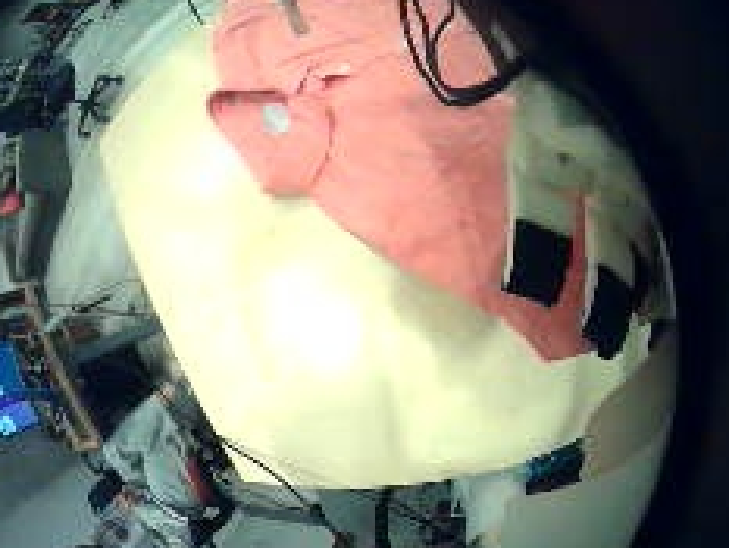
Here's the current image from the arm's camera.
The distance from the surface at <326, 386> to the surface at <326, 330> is 7.1cm.
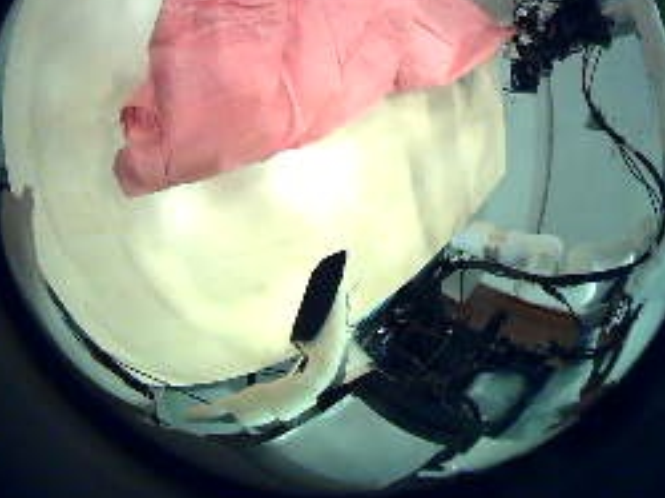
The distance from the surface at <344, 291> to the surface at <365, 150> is 22.7cm.
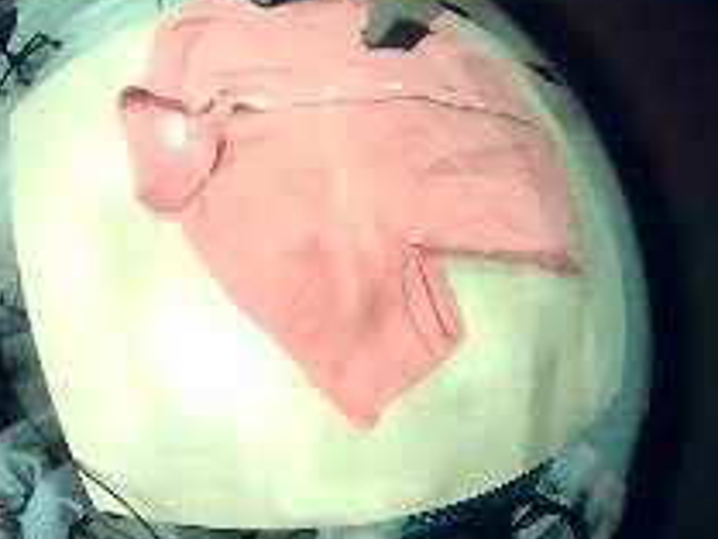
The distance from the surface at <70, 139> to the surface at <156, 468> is 47.3cm.
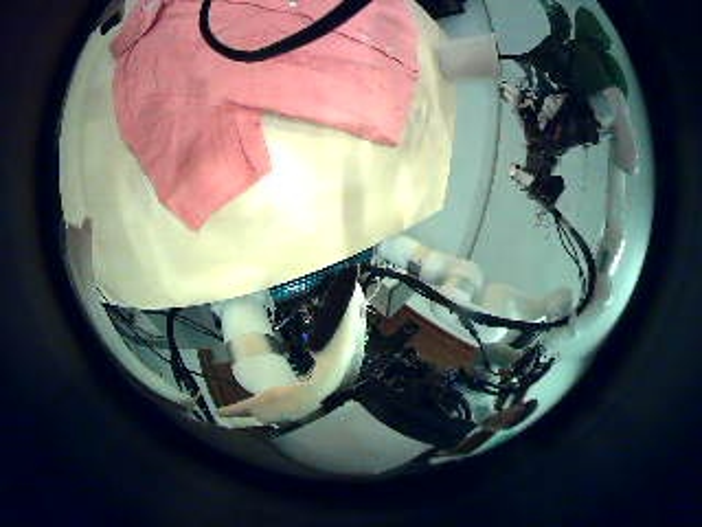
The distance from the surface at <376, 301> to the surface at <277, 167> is 139.3cm.
